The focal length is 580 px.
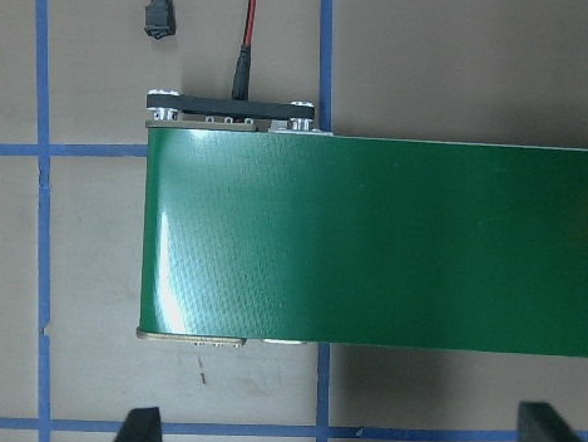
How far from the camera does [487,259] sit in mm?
413

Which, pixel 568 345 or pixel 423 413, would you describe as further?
pixel 423 413

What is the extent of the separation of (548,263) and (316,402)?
21.9 centimetres

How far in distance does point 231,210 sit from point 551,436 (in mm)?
310

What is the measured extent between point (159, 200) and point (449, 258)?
21.1 centimetres

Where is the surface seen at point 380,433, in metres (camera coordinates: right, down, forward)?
(0.073, 0.180, 0.496)

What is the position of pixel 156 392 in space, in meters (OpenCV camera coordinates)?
(-0.118, 0.146, 0.500)

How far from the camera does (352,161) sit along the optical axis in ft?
1.352

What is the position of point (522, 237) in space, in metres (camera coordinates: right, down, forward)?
(0.161, 0.012, 0.412)

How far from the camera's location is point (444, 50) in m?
0.476

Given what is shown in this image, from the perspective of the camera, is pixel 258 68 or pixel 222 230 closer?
pixel 222 230

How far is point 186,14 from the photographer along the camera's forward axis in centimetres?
48.0

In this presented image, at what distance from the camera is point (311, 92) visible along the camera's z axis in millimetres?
481

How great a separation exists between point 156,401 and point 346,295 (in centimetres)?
20.4

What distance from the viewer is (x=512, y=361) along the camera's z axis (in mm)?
489

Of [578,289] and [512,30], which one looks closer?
[578,289]

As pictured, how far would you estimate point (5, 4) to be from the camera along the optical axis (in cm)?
48.3

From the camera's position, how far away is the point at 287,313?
1.370 feet

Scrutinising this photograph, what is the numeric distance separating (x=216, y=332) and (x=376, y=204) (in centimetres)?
14.7

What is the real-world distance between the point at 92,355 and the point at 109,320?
0.034m

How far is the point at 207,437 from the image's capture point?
1.643ft
